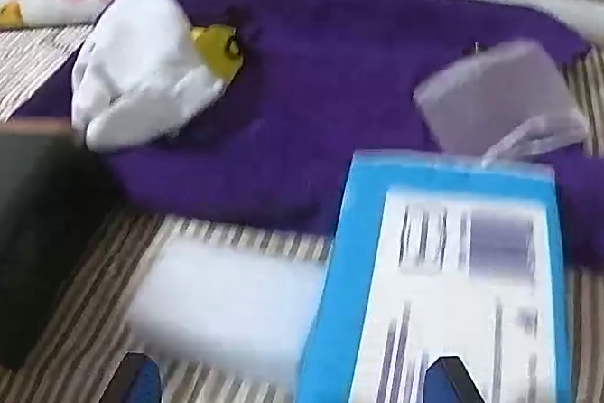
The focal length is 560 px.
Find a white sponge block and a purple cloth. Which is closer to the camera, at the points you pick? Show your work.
White sponge block: pixel (233, 309), depth ≈ 22.5 cm
Purple cloth: pixel (333, 68), depth ≈ 38.0 cm
Depths: 22.5 < 38.0
Answer: white sponge block
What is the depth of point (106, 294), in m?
0.277
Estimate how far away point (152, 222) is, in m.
0.307
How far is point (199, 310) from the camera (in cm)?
22.8
